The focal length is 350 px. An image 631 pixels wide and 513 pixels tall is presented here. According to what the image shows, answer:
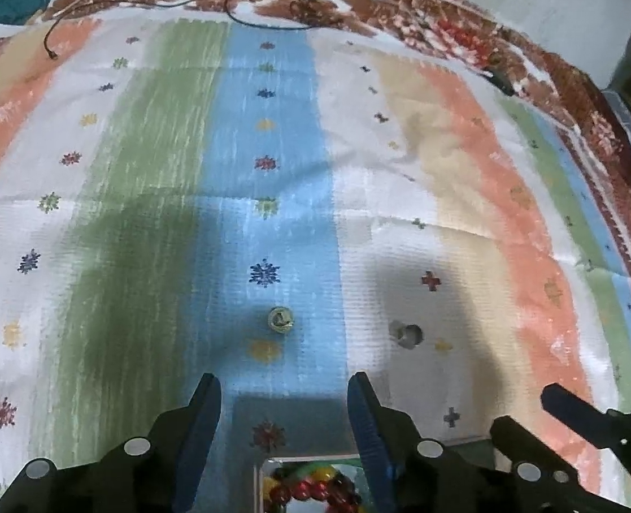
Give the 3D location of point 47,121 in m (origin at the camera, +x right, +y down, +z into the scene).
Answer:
(-0.283, -0.159, 0.275)

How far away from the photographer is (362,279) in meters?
0.277

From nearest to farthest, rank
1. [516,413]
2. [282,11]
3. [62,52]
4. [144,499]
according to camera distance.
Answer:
[144,499], [516,413], [62,52], [282,11]

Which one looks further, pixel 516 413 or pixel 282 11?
pixel 282 11

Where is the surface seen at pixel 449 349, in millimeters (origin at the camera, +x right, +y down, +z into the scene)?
(113, 74, 267)

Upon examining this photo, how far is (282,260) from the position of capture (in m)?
0.267

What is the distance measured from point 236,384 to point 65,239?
0.575 feet

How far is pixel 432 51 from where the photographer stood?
595 millimetres

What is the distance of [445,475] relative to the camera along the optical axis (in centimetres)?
6.4

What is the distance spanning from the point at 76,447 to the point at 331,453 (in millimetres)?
170

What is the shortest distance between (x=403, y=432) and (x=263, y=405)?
0.489 feet

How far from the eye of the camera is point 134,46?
0.371 meters

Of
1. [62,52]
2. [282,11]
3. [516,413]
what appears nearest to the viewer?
[516,413]

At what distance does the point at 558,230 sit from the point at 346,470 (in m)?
0.444

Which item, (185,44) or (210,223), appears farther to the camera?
(185,44)

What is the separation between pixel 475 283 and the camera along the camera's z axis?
1.016ft

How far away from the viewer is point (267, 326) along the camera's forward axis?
0.784ft

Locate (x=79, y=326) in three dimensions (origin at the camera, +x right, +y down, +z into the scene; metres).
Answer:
(-0.160, 0.044, 0.193)

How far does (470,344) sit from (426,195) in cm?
15.4

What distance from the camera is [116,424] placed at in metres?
0.170

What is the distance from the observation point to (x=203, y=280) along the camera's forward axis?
241mm

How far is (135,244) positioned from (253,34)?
0.394 meters

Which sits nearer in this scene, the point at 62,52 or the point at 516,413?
the point at 516,413
